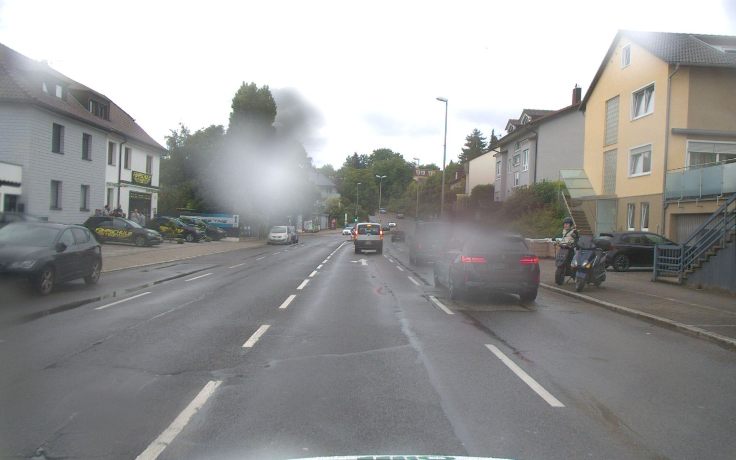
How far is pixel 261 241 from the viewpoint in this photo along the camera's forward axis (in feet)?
185

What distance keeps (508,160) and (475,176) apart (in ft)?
45.2

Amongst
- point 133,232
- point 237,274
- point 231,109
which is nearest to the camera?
point 237,274

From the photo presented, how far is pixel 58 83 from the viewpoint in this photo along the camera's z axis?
34374mm

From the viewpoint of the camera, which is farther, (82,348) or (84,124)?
(84,124)

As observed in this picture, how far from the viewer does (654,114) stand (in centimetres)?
2948

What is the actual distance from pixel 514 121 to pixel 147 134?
3216cm

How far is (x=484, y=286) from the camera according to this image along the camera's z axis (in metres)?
12.6

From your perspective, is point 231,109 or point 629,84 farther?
point 231,109

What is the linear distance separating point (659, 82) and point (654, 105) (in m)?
1.03

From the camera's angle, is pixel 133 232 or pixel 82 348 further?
pixel 133 232

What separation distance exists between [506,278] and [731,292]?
5.95m

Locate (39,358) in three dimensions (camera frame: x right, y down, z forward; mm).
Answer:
(-3908, 1471, 7231)

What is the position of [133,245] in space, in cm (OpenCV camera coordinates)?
(-1345, 104, 3460)

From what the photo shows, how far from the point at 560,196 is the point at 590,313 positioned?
28437 mm

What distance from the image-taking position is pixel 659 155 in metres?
28.9

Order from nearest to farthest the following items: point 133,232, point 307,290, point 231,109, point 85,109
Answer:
point 307,290, point 133,232, point 85,109, point 231,109

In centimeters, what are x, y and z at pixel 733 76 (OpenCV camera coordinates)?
(1648, -654, 2839)

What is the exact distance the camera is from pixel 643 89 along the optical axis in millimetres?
32305

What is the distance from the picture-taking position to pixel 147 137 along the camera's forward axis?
4851 cm

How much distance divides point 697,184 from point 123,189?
3426 cm

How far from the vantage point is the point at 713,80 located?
28281 mm

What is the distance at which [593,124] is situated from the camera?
3699cm
